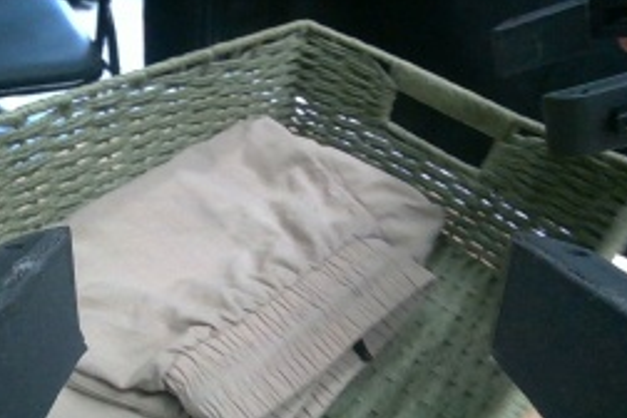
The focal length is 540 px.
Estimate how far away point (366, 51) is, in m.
0.386
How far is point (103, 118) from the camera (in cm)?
31.3
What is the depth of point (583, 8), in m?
0.238
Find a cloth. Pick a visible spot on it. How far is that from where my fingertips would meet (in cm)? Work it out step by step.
Where the fingertips would meet: pixel (282, 280), depth ≈ 11.4 cm
Cloth: pixel (252, 250), depth ≈ 34.2 cm
Forward = object depth − fingertip depth = 34.2 − 11.4 = 22.8 cm
Right of the fingertips ≈ 0.0 cm
Down from the fingertips ≈ -0.4 cm
Straight-line distance = √(forward² + right² + down²) = √(22.8² + 0.0² + (-0.4)²) = 22.8 cm
